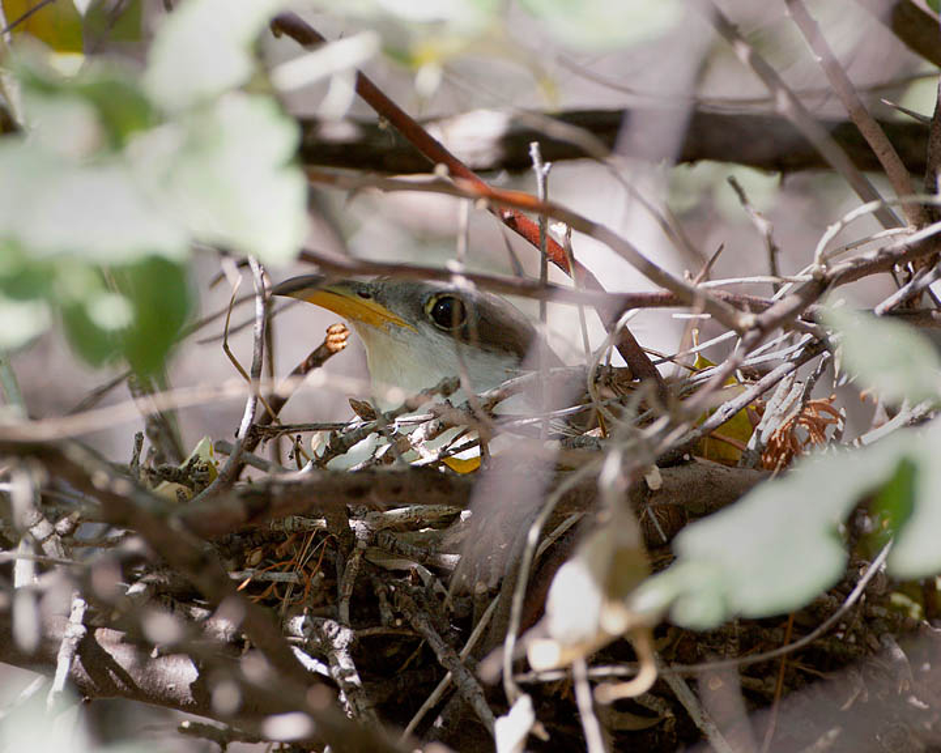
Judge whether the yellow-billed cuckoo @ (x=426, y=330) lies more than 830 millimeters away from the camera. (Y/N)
N.
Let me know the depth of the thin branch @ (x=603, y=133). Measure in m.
Roughly 0.389 meters from the viewpoint.
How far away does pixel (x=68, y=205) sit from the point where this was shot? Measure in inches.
I'd estimate 7.3 inches.
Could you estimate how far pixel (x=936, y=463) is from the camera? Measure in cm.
Its depth is about 19.7 centimeters.
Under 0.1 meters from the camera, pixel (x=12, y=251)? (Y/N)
N.
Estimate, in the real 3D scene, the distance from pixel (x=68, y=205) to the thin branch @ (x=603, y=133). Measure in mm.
Looks like 224 millimeters.
